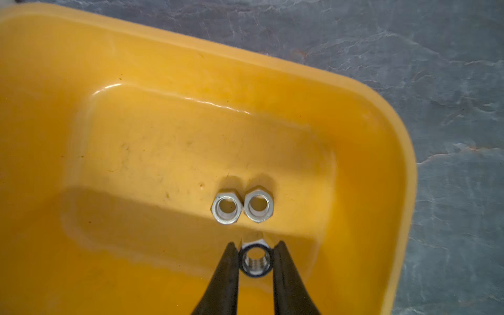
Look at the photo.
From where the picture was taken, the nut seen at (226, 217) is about 14.5 centimetres away.
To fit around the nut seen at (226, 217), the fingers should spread 2.3 centimetres.
